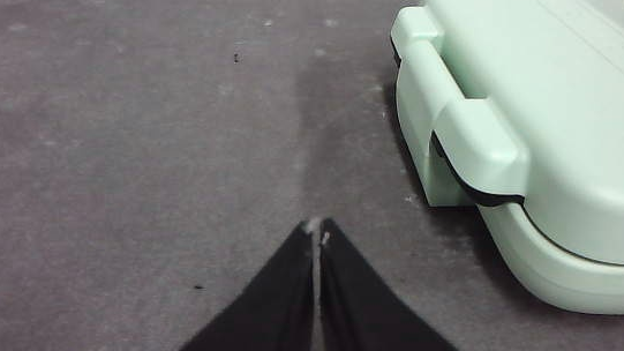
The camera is 0.21 m above the table.
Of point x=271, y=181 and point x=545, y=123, point x=271, y=181 is lower.
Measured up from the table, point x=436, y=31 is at 0.08 m.
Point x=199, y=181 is 0.00 m above the table.
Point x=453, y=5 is 0.09 m above the table.
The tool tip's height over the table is 0.12 m.
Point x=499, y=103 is 0.08 m above the table.
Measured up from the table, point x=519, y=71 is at 0.09 m.
